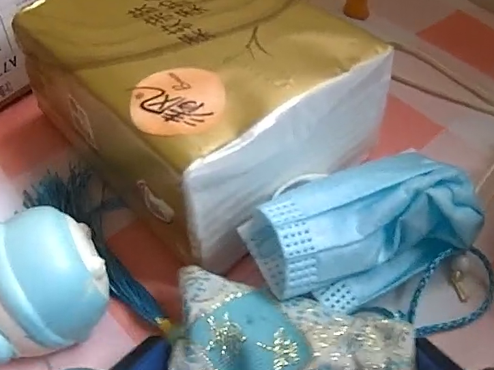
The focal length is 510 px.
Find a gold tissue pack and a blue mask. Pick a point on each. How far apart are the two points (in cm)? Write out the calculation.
Gold tissue pack: at (201, 86), depth ≈ 15.1 cm
Blue mask: at (353, 234), depth ≈ 15.8 cm
Gap across the image ≈ 6.5 cm
Depth gap = 15.8 - 15.1 = 0.7 cm
Total distance = √(gap across the image² + depth gap²) = √(6.5² + 0.7²) = 6.5 cm
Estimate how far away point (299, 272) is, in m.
0.148
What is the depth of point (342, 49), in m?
0.169
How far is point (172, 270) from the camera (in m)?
0.180
